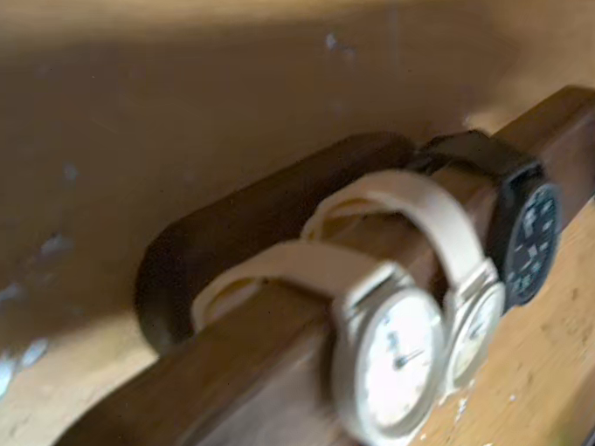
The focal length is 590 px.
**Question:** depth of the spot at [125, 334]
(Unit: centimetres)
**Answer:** 19.2 centimetres

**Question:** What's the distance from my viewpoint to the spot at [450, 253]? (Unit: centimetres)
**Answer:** 14.8 centimetres

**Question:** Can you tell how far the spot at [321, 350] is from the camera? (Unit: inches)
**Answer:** 4.8 inches

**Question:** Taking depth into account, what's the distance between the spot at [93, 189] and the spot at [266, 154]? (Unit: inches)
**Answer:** 2.3 inches

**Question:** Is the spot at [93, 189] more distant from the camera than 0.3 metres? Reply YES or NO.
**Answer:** NO

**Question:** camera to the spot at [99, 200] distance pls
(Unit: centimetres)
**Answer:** 18.6 centimetres

